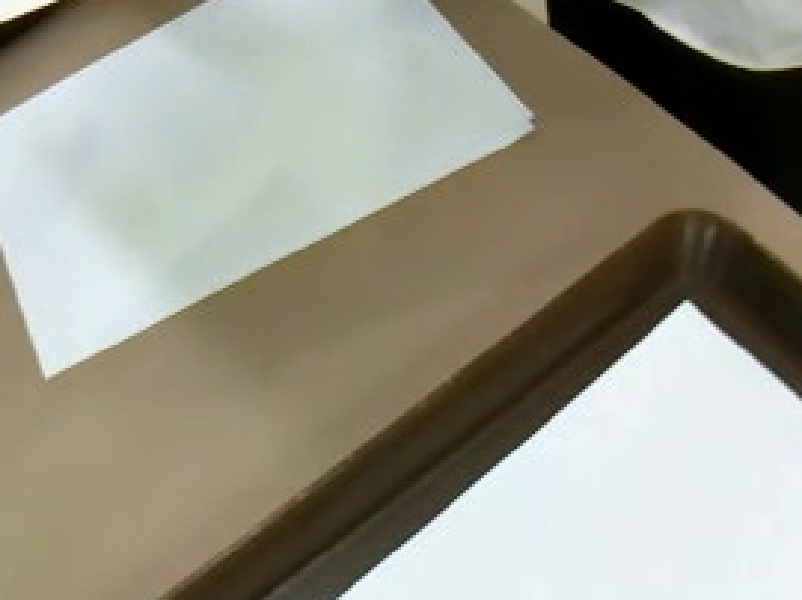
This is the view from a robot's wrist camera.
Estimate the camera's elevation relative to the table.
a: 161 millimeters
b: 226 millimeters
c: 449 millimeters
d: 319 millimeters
c: 449 millimeters
